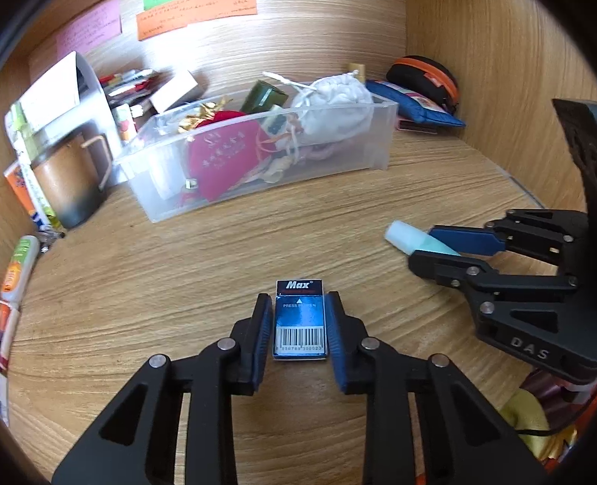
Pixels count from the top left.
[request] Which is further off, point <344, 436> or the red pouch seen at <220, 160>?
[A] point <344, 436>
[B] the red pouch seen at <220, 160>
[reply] B
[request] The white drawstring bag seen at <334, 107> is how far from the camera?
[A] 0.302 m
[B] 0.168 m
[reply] B
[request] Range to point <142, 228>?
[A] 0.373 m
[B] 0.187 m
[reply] B
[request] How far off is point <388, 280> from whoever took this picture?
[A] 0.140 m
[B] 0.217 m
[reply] A
